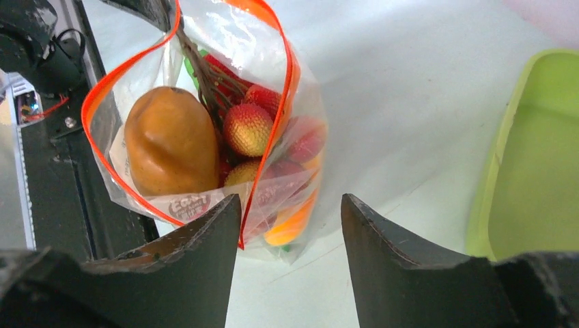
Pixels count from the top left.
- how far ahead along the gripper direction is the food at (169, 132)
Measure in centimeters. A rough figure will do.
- 4 cm in the pointing direction.
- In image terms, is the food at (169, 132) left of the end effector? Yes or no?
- Yes
